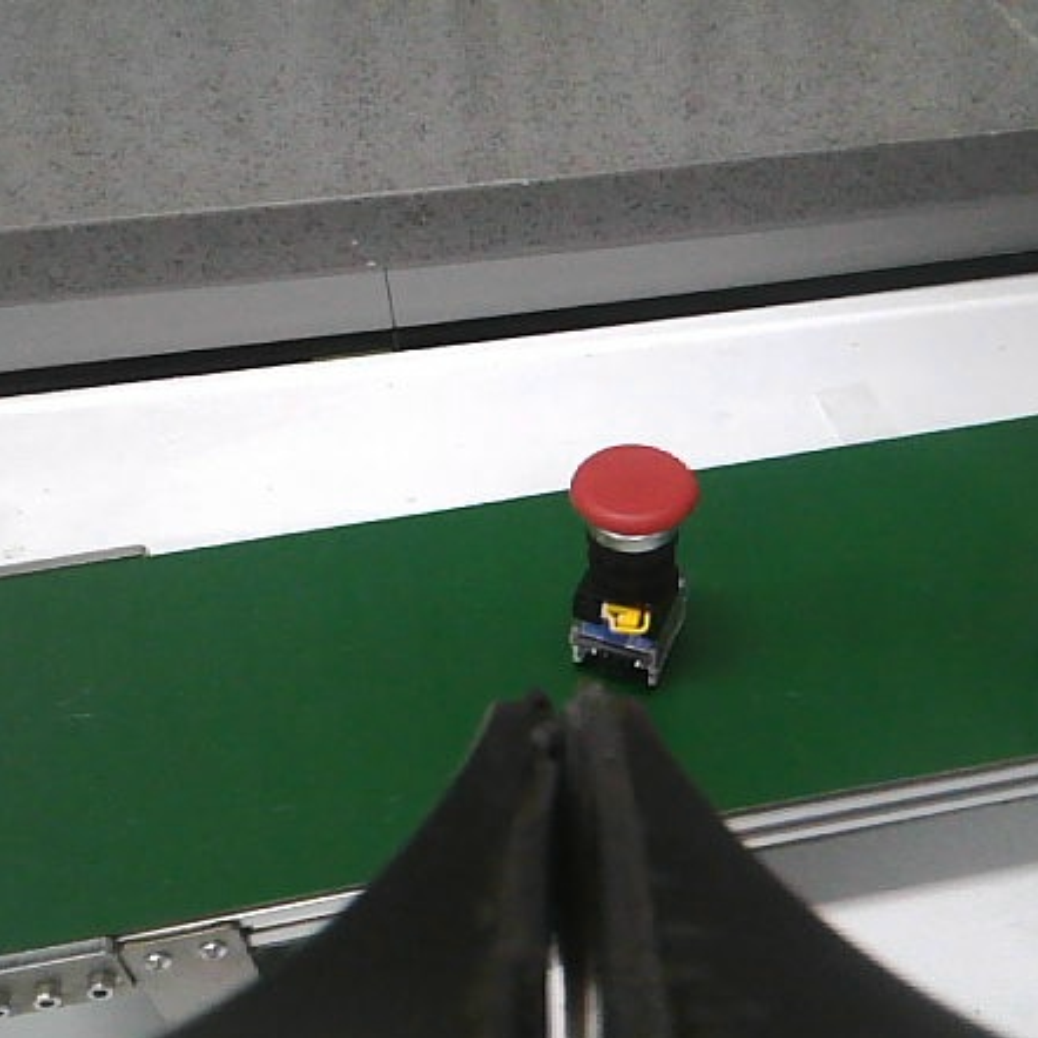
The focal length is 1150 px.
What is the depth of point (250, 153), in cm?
58.0
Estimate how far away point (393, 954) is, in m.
0.07
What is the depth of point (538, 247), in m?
0.59
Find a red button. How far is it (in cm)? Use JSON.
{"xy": [630, 491], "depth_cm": 33.7}
